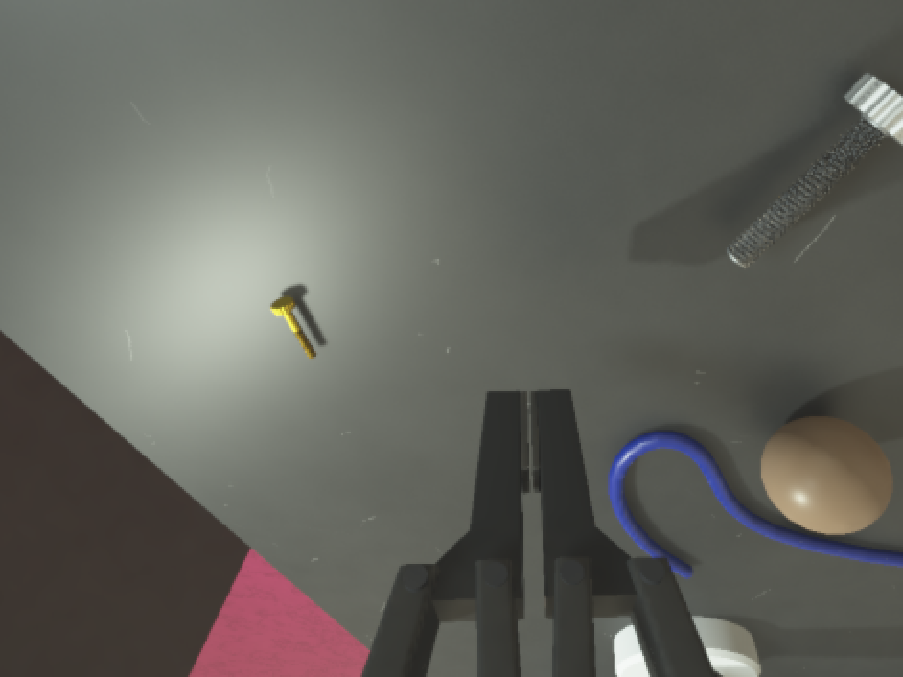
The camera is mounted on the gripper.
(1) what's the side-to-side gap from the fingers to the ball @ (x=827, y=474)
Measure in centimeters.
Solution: Right: 9.5 cm
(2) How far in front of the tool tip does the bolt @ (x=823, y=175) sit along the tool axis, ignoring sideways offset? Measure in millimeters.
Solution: 21 mm
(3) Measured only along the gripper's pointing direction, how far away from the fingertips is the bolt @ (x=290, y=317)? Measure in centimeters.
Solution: 3.9 cm
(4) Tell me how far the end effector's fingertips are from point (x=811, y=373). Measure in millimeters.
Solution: 105 mm
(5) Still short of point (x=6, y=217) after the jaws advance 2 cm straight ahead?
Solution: Yes
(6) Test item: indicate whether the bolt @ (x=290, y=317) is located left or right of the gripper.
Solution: Left
